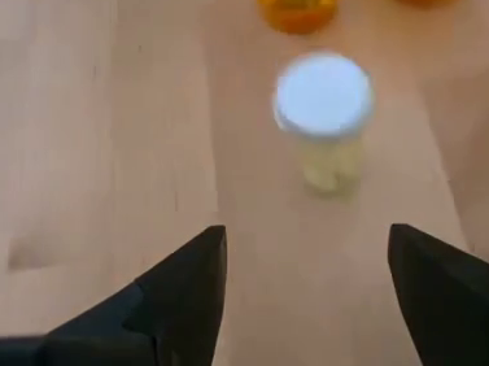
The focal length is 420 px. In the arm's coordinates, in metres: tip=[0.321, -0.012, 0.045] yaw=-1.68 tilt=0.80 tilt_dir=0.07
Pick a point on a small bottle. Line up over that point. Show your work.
Small bottle: pixel (322, 103)
Where the gripper would land: (332, 281)
Gap right in the image ≈ 0.003 m
Gap up in the image ≈ 0.037 m
Image right, in the arm's axes = (cos(yaw), sin(yaw)) = (cos(-1.68), sin(-1.68)) = (-0.109, -0.994)
Image up, in the arm's axes = (-sin(yaw), cos(yaw)) = (0.994, -0.109)
Move = gap right × image right + gap up × image up = 0.003 × (-0.109, -0.994) + 0.037 × (0.994, -0.109) = (0.036, -0.007) m
Target = tip + move = (0.321, -0.012) + (0.036, -0.007) = (0.357, -0.019) m
Length of the move = √(0.036² + (-0.007)²) = 0.037 m
Lined up already (within 0.02 m)? 0.037 ≥ 0.02, so no
